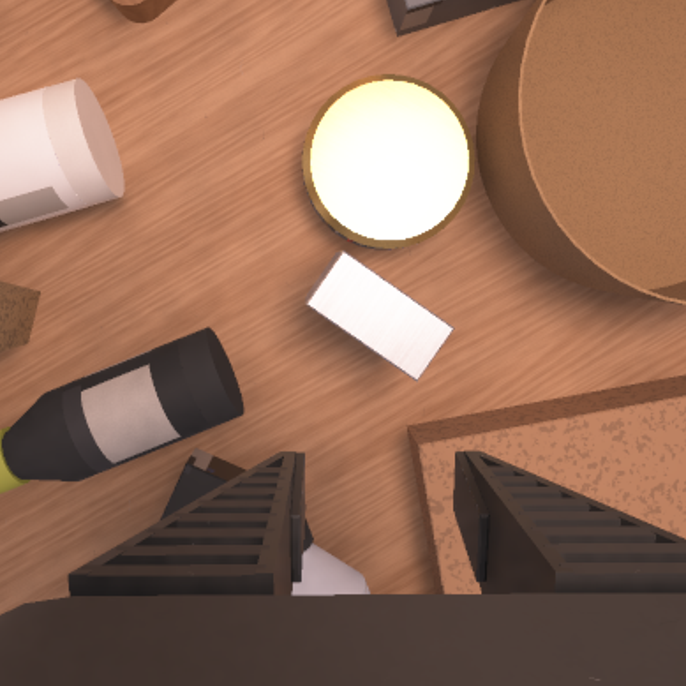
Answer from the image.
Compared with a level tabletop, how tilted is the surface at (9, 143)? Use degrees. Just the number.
4
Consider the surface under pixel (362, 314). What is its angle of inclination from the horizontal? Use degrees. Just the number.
0
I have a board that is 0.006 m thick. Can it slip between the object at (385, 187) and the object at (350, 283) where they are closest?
yes
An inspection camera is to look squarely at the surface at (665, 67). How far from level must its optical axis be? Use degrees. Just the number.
90
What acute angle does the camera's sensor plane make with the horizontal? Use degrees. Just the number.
7
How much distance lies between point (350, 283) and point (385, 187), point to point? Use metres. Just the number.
0.072
